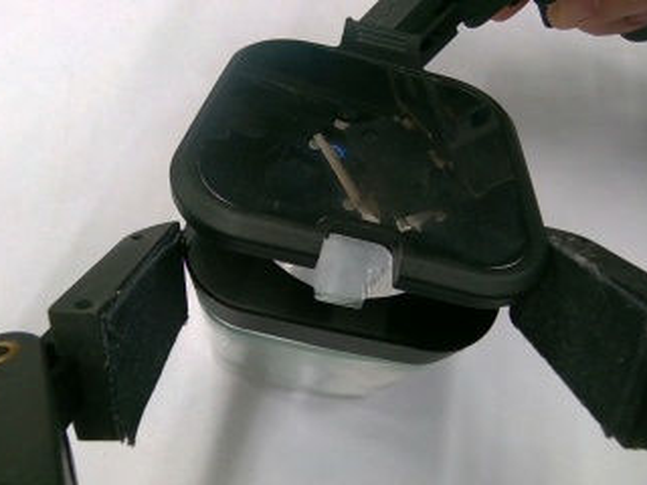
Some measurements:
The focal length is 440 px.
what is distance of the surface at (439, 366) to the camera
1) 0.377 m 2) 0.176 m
2
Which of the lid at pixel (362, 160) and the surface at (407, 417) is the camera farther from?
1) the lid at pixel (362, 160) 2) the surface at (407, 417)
2
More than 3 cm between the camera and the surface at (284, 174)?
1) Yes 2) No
1
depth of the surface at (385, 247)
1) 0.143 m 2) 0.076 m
2
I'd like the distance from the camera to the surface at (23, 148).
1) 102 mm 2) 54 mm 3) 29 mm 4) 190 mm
4
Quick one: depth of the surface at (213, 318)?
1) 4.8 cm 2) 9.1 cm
2
